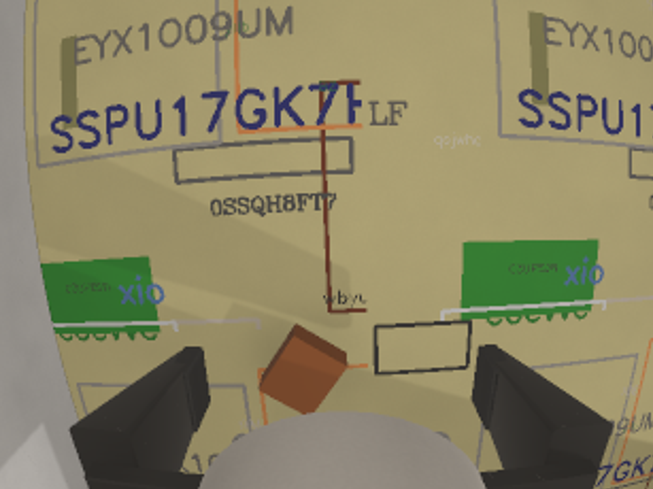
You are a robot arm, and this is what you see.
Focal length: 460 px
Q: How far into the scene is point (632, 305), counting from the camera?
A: 6.1 in
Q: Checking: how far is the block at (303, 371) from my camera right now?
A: 5.8 in
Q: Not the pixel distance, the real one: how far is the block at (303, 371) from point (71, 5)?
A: 6.0 in
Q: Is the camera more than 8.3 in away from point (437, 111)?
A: no
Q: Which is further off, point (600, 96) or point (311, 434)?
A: point (600, 96)
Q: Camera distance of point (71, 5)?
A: 5.2 in
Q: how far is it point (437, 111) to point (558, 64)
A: 1.9 in
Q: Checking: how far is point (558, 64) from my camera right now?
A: 5.4 in
